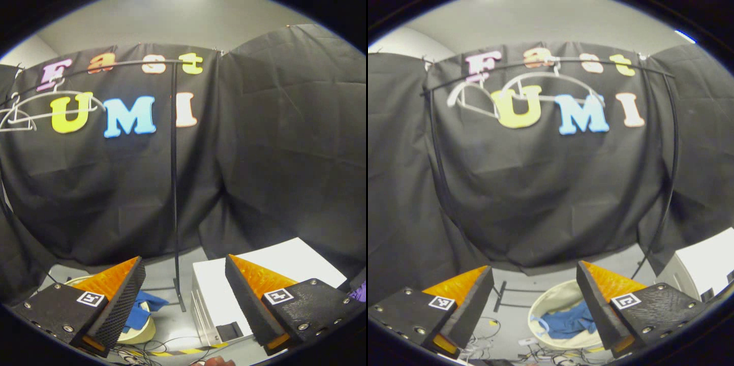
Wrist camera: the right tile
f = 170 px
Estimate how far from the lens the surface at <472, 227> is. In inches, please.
39.4 in.

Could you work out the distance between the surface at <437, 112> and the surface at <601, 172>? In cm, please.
121.6 cm.

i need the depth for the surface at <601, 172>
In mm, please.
1033 mm.

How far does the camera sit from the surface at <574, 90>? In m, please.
0.931 m.

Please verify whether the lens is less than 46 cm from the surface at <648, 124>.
No.

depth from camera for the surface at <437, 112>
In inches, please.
32.2 in.

